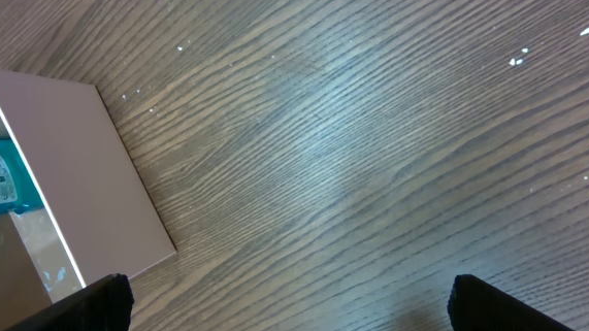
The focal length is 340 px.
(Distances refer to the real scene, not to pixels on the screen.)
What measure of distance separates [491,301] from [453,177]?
0.639 feet

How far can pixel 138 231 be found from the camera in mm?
288

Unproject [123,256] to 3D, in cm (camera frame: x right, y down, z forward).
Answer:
(-13.6, 7.2, 26.0)

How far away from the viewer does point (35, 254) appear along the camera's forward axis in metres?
0.367

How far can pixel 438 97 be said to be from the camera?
0.252 m

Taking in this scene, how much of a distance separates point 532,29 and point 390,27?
9.4 cm

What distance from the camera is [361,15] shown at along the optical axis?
260 millimetres

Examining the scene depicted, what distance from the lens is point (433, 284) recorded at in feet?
0.868

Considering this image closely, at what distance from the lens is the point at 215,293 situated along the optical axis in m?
0.315

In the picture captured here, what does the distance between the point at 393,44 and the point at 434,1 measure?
0.132 feet

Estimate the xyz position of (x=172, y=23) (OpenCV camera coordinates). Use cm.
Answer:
(-11.0, -12.8, 30.0)

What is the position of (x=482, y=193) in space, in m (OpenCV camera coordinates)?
(0.139, 0.021, 0.250)

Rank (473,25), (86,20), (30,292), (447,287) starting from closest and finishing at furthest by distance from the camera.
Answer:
1. (473,25)
2. (447,287)
3. (86,20)
4. (30,292)

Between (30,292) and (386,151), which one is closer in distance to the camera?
(386,151)

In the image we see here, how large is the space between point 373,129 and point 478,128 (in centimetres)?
7.4

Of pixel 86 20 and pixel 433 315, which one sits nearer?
pixel 433 315

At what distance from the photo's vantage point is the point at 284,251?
0.293 meters

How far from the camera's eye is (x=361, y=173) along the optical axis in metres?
0.271

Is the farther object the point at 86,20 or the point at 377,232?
the point at 86,20

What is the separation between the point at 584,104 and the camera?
0.230 m

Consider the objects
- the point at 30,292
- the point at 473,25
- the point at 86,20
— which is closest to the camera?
the point at 473,25

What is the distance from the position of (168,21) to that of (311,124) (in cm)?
16.2

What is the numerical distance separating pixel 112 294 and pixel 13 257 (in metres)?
0.383
